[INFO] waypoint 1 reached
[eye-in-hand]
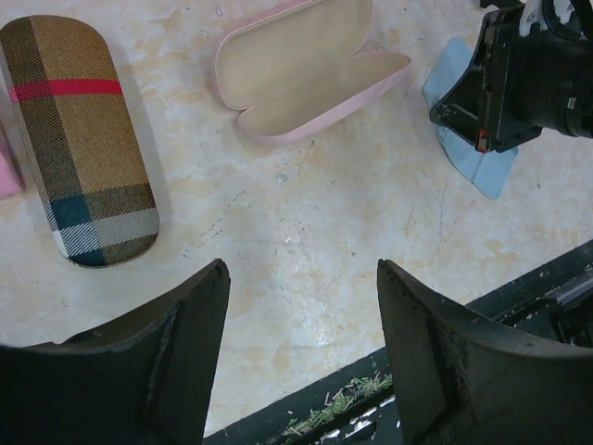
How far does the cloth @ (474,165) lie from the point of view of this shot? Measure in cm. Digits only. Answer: 38.1
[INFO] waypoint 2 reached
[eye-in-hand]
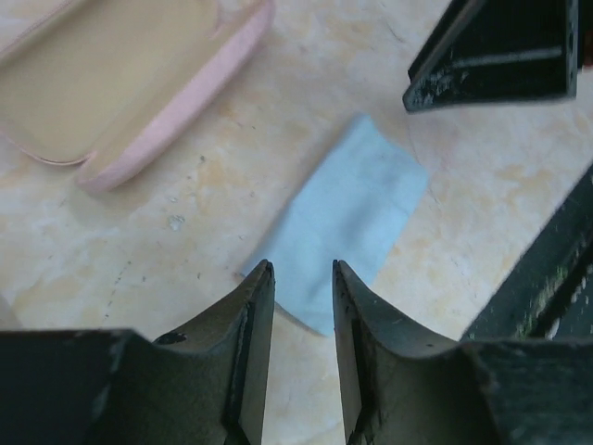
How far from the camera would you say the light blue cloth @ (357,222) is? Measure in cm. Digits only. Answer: 23.1
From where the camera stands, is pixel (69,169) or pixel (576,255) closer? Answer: pixel (69,169)
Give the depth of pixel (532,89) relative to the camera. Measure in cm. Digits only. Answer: 16.7
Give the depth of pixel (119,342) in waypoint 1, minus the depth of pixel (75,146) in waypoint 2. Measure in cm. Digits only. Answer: -13.3
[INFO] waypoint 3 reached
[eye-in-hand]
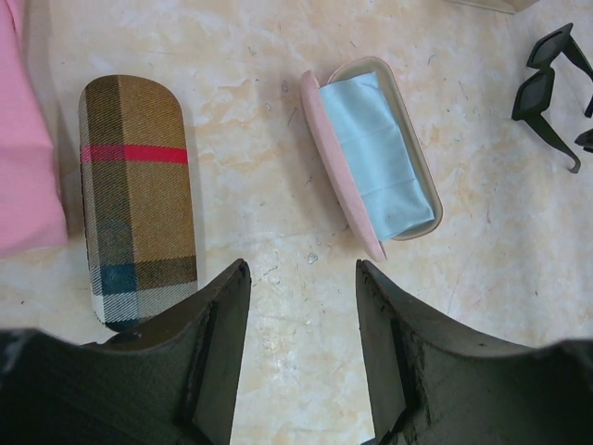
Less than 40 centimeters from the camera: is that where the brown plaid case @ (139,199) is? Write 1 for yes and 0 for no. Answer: 1
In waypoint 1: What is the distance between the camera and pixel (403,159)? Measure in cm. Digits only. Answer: 34.7
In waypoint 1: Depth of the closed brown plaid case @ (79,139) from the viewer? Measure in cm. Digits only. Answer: 21.0
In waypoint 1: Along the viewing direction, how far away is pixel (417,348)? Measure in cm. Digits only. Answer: 9.6
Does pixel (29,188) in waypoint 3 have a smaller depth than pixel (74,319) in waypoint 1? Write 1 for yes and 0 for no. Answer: 1
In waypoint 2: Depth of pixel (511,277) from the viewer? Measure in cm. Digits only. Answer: 24.1
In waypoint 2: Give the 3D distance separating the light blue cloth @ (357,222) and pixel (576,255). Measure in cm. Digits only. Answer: 17.3
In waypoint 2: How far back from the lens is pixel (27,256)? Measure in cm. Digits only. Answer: 18.6
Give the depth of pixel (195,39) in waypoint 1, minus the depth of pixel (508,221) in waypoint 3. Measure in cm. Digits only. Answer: -14.3
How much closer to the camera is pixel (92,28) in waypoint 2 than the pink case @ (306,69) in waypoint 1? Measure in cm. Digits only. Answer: 11.0
